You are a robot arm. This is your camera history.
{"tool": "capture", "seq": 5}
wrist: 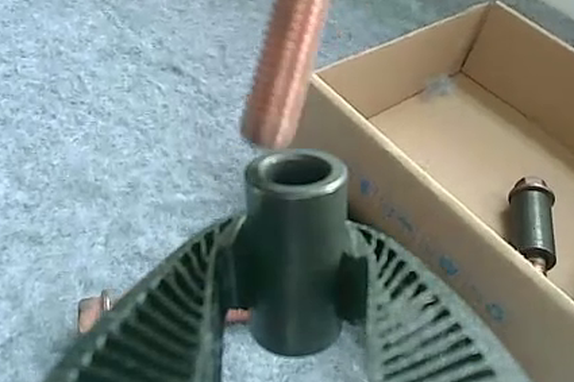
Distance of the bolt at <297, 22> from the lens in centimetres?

9.1 centimetres.

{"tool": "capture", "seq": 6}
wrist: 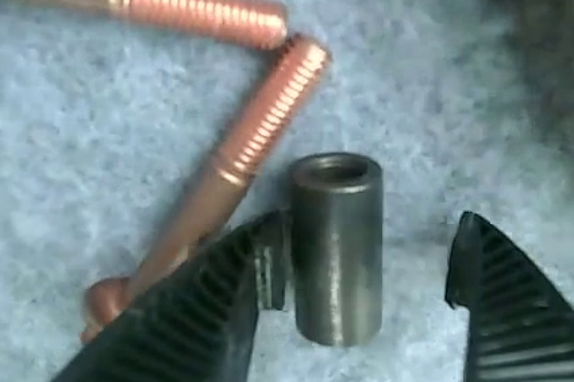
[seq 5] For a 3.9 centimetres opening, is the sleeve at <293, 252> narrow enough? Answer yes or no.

Yes.

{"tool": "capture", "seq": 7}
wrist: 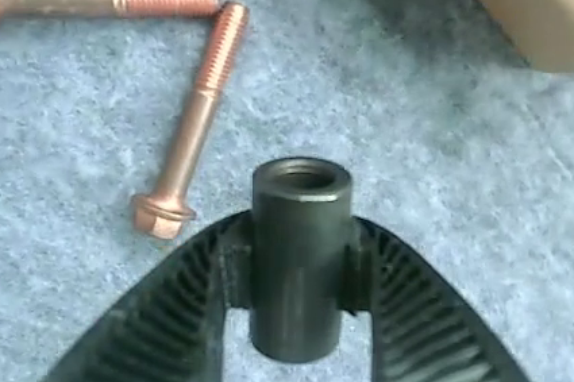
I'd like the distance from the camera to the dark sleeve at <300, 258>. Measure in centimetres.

10.4 centimetres.

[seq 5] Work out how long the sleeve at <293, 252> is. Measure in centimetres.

3.8 centimetres.

